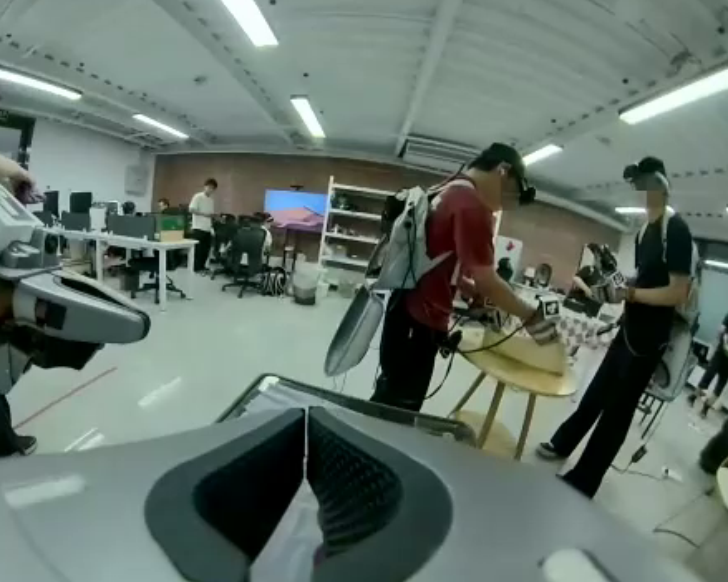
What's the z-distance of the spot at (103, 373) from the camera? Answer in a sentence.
The depth of the spot at (103, 373) is 1.12 metres.
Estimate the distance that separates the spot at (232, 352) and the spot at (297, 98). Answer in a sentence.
The straight-line distance between the spot at (232, 352) and the spot at (297, 98) is 2.73 metres.
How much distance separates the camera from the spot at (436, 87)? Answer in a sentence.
The camera is separated from the spot at (436, 87) by 2.37 metres.
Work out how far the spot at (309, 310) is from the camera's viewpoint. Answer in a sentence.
The spot at (309, 310) sits 3.32 metres from the camera.
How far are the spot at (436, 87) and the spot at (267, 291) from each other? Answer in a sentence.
Measured in 3D, the distance from the spot at (436, 87) to the spot at (267, 291) is 3.49 metres.
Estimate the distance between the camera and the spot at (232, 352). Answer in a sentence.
The depth at the spot at (232, 352) is 1.95 metres.
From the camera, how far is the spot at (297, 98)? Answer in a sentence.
The spot at (297, 98) has a depth from the camera of 2.27 metres.
